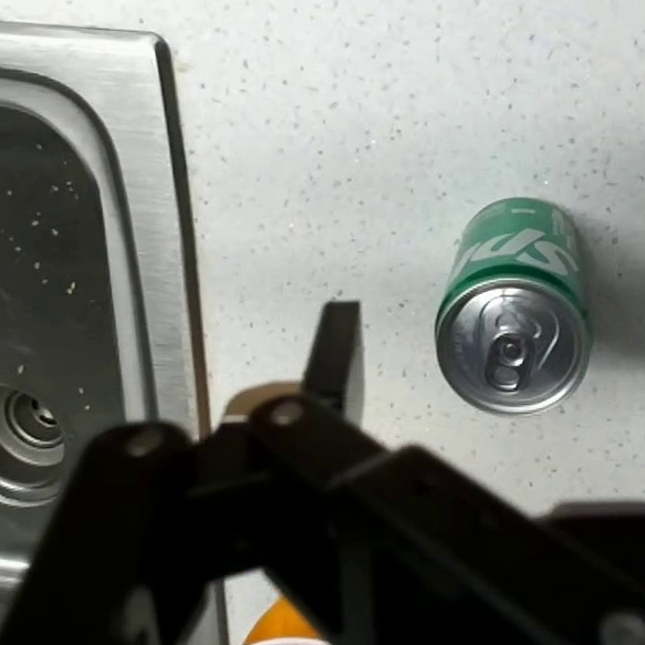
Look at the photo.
**Question:** I'm curious how wide the can is. Answer in m. No need to be exact. Number only.
**Answer:** 0.05

